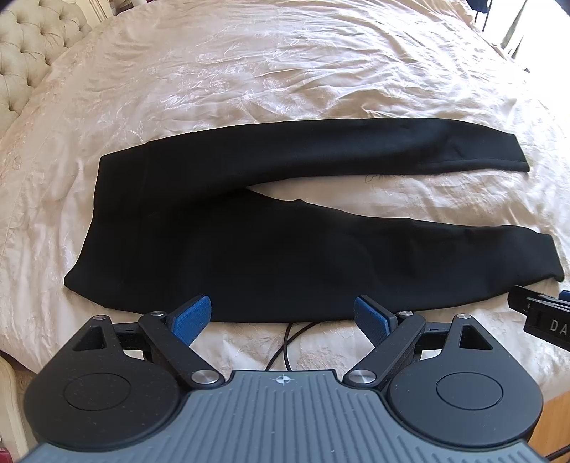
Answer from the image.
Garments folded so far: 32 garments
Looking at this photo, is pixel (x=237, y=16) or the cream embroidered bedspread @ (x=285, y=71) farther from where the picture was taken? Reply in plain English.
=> Pixel (x=237, y=16) is further away.
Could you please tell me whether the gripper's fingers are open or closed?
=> The gripper's fingers are open.
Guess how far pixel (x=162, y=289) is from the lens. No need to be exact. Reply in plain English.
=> Pixel (x=162, y=289) sits about 329 mm away.
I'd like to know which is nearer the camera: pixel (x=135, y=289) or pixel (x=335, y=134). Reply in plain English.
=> Pixel (x=135, y=289) is nearer.
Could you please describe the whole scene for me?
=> A black garment with long sleeves is spread out on a bed with a cream, textured cover. A dark grey gripper with blue pads on its fingers is in the foreground, and part of another black device is at the right edge. A pale tufted surface is in the top left corner.
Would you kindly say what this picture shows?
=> It shows a black long-sleeved garment lying on a cream bed cover, seen from above a gripper with blue finger pads.
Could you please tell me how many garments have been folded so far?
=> 32 garments
